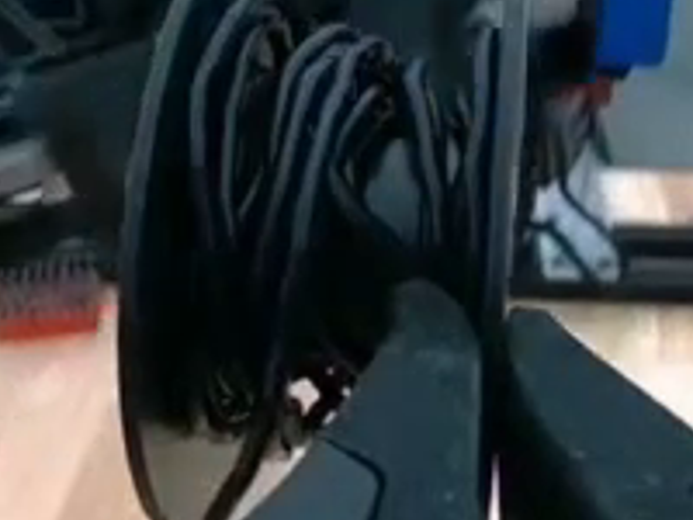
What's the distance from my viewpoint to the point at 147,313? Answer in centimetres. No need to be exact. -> I'd estimate 12 cm.
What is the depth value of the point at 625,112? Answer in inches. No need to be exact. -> Looks like 100 in.
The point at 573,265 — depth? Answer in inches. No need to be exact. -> Approximately 28 in.
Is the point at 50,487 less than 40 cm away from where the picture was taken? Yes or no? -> no
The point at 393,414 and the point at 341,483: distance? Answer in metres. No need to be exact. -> Best guess: 0.01 m.
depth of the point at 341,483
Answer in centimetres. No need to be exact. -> The depth is 7 cm.
